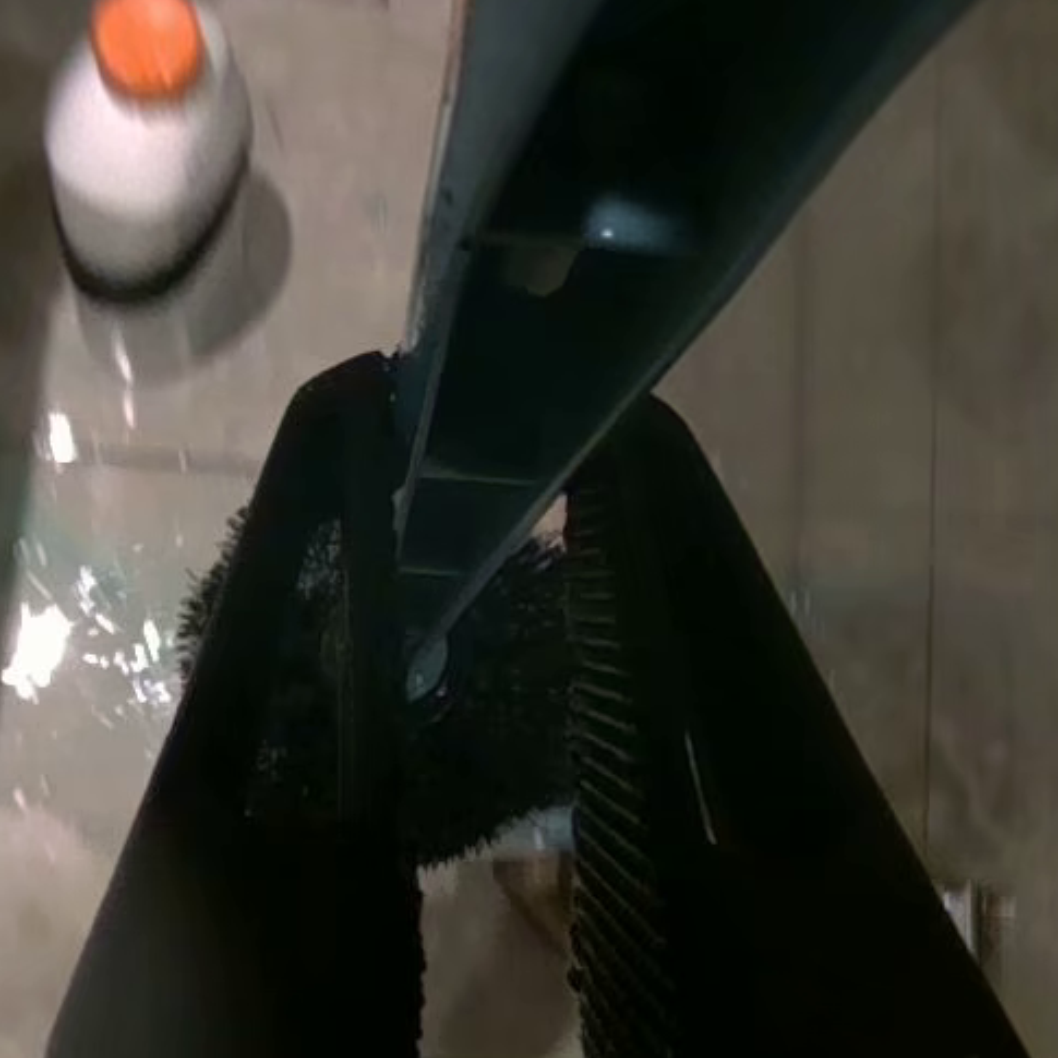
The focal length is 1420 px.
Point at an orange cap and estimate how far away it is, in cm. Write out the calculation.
Position in the image: (147, 22)
Opposite edges: (92, 35), (201, 35)
Span in pixels = 201 − 92 = 109 px
Physical span ≈ 3.2 cm
Depth = focal length × physical span ÷ span in pixels = 1420 × 3.2 ÷ 109 = 41.7 cm
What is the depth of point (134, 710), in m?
0.63
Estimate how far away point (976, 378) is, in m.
0.68
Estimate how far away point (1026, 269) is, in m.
0.69
